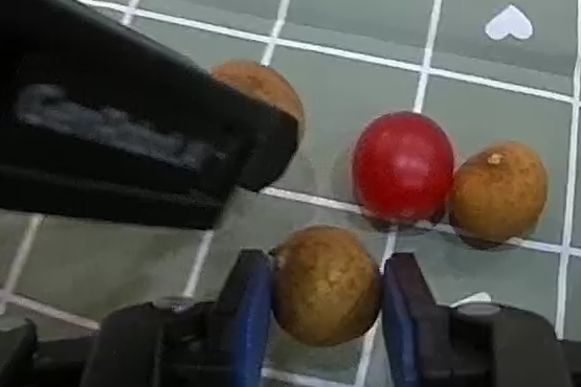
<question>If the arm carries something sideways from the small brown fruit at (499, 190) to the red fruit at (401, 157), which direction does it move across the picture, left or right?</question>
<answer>Left</answer>
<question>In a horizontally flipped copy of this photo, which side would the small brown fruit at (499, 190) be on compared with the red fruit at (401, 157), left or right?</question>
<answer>Left</answer>
